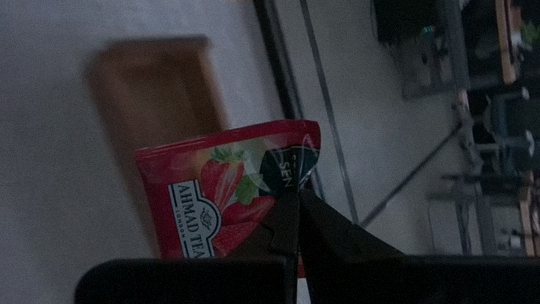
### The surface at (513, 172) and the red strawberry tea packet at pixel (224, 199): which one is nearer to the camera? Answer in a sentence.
Out of the surface at (513, 172) and the red strawberry tea packet at pixel (224, 199), closest to the camera is the red strawberry tea packet at pixel (224, 199).

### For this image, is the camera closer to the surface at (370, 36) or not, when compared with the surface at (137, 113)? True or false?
False.

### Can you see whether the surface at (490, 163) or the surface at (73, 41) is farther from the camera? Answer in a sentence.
Of the surface at (490, 163) and the surface at (73, 41), the camera is farther from the surface at (490, 163).

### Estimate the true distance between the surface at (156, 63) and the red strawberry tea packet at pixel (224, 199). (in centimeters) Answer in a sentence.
Going straight from the surface at (156, 63) to the red strawberry tea packet at pixel (224, 199) covers 15.2 cm.

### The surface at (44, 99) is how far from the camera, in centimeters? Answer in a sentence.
Seen from the camera, the surface at (44, 99) lies at a depth of 18.5 cm.

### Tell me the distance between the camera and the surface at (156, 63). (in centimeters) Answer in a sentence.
From where the picture was taken, the surface at (156, 63) is about 21.3 cm away.

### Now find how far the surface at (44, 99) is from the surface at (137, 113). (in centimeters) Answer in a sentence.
The distance from the surface at (137, 113) to the surface at (44, 99) is 5.8 cm.

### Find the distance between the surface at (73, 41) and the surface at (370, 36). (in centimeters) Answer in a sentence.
In the real scene, the surface at (73, 41) and the surface at (370, 36) are separated by 231.6 cm, point to point.

